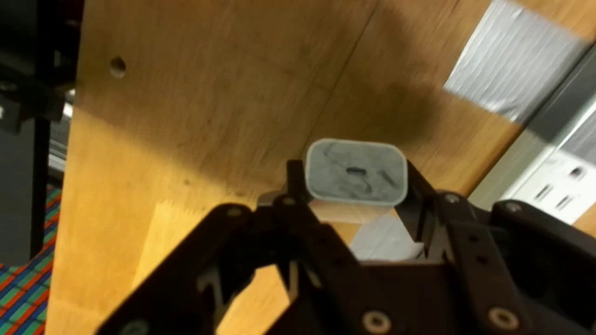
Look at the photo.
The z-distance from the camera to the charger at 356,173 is 15 centimetres.
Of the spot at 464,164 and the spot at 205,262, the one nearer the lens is the spot at 205,262.
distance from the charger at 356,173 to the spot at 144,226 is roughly 18 centimetres
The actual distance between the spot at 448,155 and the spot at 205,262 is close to 16 centimetres.
